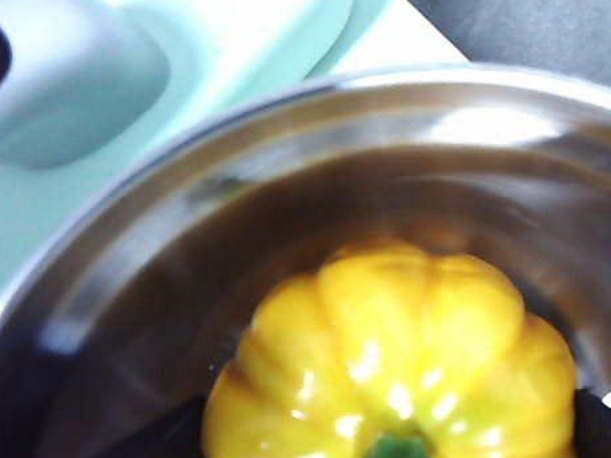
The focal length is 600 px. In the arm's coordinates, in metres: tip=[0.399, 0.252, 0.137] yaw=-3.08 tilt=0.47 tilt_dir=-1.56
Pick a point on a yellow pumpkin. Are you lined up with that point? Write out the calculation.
Yellow pumpkin: at (390, 365)
Spot straight below the gripper: (393, 413)
Gap right in the picture ≈ -0.001 m
Gap up in the picture ≈ 0.011 m
Picture right, in the arm's axes = (cos(yaw), sin(yaw)) = (cos(-3.08), sin(-3.08)) = (-0.998, -0.062)
Picture up, in the arm's axes = (-sin(yaw), cos(yaw)) = (0.062, -0.998)
Move = gap right * picture right + gap up * picture up = -0.001 * (-0.998, -0.062) + 0.011 * (0.062, -0.998) = (0.002, -0.011) m
Goal = tip + move = (0.399, 0.252) + (0.002, -0.011) = (0.401, 0.241) m
Length of the move = sqrt(0.002^2 + (-0.011)^2) = 0.011 m
Lined up (within 0.02 m)? 0.011 < 0.02, so yes
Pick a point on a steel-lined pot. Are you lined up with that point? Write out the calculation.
Steel-lined pot: at (352, 152)
Spot straight below the gripper: (393, 413)
Gap right in the picture ≈ -0.008 m
Gap up in the picture ≈ 0.047 m
Picture right, in the arm's axes = (cos(yaw), sin(yaw)) = (cos(-3.08), sin(-3.08)) = (-0.998, -0.062)
Picture up, in the arm's axes = (-sin(yaw), cos(yaw)) = (0.062, -0.998)
Move = gap right * picture right + gap up * picture up = -0.008 * (-0.998, -0.062) + 0.047 * (0.062, -0.998) = (0.011, -0.046) m
Goal = tip + move = (0.399, 0.252) + (0.011, -0.046) = (0.410, 0.206) m
Length of the move = sqrt(0.011^2 + (-0.046)^2) = 0.047 m
Lined up (within 0.02 m)? 0.047 >= 0.02, so no
